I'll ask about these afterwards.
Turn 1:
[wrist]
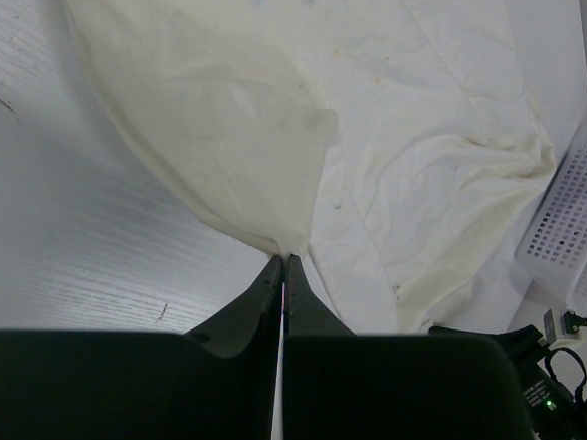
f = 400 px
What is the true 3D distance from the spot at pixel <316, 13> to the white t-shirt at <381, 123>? Best guess: 4.4 inches.
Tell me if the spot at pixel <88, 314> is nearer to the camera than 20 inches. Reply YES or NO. YES.
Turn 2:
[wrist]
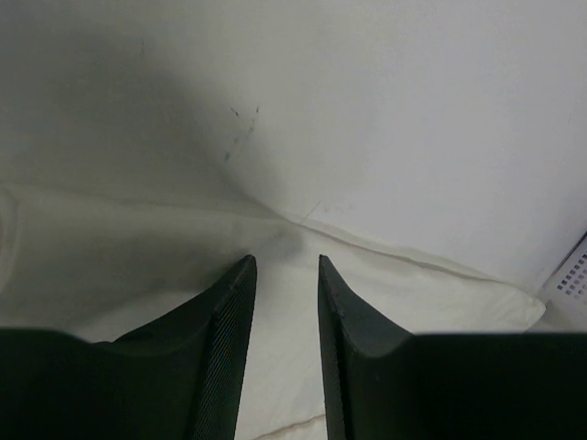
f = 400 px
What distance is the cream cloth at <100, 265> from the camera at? I'd say 4.7 inches.
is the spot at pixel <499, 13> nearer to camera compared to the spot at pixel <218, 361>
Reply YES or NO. NO.
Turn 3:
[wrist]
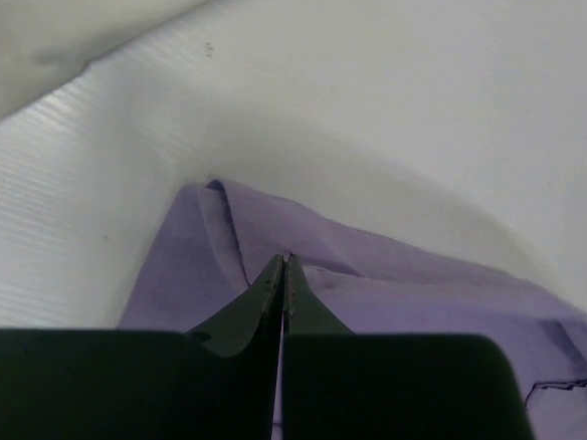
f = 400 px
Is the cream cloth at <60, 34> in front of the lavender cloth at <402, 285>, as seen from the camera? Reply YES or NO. YES.
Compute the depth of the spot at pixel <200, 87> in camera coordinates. I'd say 8.4 inches.
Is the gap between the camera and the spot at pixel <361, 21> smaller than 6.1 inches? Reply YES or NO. NO.
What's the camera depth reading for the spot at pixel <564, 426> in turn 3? About 17.5 inches.
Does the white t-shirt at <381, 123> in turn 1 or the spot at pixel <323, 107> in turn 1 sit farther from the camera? The white t-shirt at <381, 123> in turn 1.
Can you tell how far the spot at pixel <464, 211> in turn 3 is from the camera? It's roughly 12.4 inches from the lens.
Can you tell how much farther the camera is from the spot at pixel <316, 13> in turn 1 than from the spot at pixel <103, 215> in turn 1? By about 1.6 inches.
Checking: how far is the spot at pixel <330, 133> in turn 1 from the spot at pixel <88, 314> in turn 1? Estimated: 7.6 inches.
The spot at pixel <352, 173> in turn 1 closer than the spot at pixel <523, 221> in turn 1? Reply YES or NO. YES.
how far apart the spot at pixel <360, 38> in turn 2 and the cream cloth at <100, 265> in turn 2 They're about 4.4 inches apart.
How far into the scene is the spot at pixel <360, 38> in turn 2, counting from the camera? I'd estimate 5.2 inches.
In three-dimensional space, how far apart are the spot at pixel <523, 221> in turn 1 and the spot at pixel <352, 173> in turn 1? Close to 18.7 inches.
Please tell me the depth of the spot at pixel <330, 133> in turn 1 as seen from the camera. It's 11.2 inches away.
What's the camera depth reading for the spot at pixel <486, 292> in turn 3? Close to 13.4 inches.
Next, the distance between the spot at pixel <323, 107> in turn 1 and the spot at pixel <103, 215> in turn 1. I get 6.2 inches.
